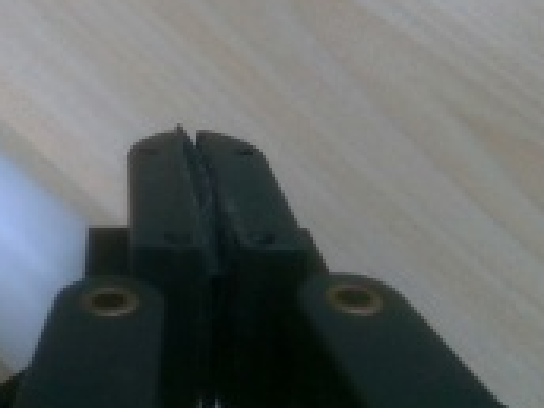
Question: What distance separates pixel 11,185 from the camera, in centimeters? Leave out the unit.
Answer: 10.1

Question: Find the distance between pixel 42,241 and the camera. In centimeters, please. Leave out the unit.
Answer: 9.4

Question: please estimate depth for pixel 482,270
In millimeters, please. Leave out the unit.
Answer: 152

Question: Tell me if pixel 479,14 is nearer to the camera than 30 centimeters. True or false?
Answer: true

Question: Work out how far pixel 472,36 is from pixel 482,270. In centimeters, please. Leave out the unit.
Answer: 5.7

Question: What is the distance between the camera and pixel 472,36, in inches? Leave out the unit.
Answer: 6.8

